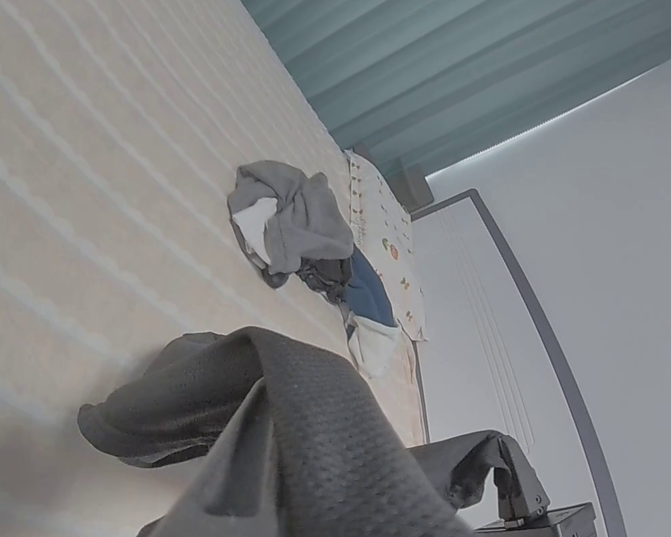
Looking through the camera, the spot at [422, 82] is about 1.527 m away.
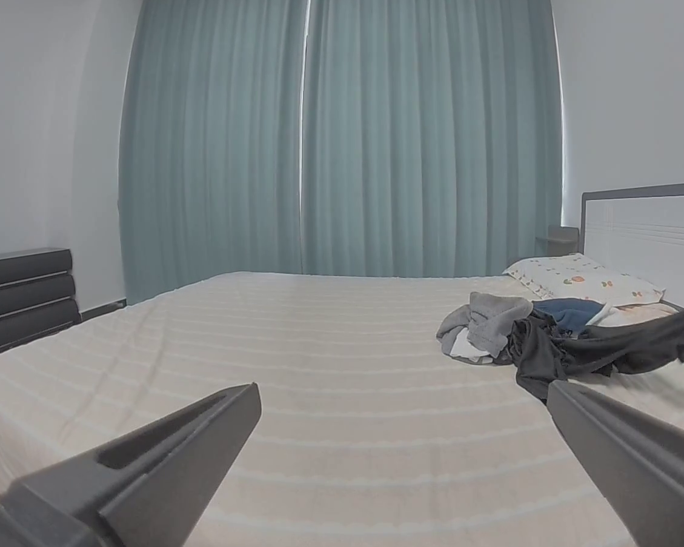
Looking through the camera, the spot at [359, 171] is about 1.901 m away.
